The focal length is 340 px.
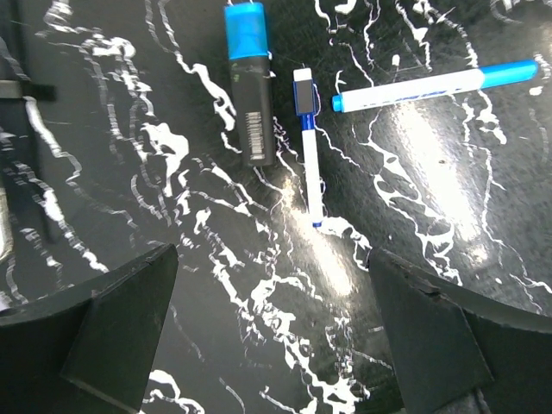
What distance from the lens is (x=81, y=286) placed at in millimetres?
95

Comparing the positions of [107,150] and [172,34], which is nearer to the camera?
[172,34]

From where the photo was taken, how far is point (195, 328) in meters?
0.299

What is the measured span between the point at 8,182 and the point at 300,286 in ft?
0.887

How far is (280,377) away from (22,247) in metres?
0.264

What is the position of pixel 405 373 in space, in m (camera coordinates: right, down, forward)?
(0.042, 0.053, 0.109)

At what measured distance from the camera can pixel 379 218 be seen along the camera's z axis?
250mm

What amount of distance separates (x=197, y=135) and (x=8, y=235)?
0.623ft

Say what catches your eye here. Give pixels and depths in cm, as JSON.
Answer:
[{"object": "slim white pen", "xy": [309, 147], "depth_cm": 23.7}, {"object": "blue-capped white marker", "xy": [431, 84], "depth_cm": 21.7}, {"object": "blue cap", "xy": [247, 31], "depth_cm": 21.7}]

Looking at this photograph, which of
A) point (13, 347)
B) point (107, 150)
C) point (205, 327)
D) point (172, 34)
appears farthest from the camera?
point (205, 327)

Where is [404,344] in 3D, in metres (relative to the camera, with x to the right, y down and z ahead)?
(0.042, 0.044, 0.110)

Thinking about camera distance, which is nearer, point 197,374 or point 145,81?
point 145,81

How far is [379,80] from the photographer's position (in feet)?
0.744

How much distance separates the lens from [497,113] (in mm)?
221

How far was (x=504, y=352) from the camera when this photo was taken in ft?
0.206

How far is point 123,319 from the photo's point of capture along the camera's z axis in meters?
0.099

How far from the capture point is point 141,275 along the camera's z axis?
0.111m

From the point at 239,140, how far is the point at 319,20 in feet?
0.317
